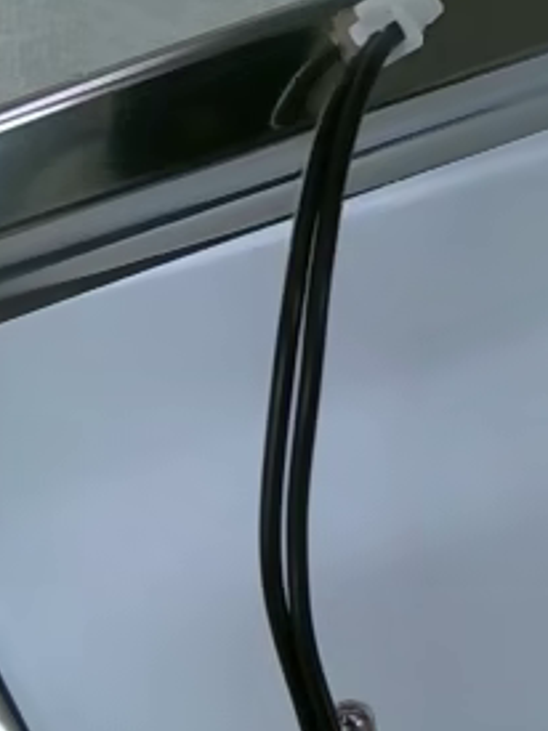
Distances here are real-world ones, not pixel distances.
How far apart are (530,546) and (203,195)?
0.230 ft

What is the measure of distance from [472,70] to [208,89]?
0.026m

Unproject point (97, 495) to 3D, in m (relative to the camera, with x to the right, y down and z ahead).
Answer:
(-0.024, 0.018, 0.142)

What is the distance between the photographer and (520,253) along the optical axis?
0.137 metres

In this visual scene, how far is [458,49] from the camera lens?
102 mm

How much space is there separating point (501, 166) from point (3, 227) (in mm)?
64

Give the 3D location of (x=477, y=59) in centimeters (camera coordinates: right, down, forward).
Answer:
(2.0, -3.0, 10.2)

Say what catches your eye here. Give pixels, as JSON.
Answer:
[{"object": "black cable", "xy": [293, 442]}]

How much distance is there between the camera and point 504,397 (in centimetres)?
14.2

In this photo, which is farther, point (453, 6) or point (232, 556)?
point (232, 556)

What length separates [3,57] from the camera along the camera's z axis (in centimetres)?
13.1

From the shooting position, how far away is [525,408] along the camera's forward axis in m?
0.143

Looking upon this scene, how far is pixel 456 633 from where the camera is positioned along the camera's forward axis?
15.1 centimetres

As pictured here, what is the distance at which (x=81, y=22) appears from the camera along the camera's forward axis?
0.130 metres

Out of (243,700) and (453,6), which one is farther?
(243,700)

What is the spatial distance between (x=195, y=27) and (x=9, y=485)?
0.209 ft

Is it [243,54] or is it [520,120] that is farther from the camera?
[520,120]

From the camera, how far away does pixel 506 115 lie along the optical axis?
0.430ft
